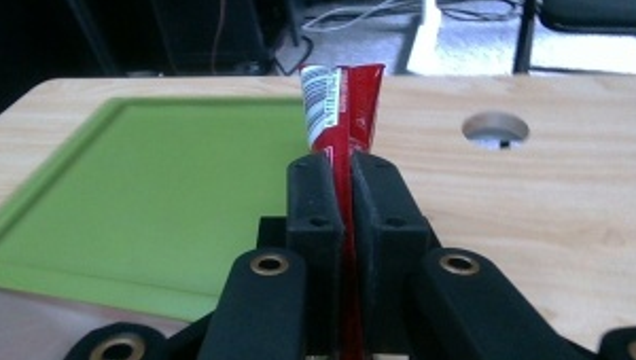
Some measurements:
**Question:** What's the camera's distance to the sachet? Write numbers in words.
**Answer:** five inches

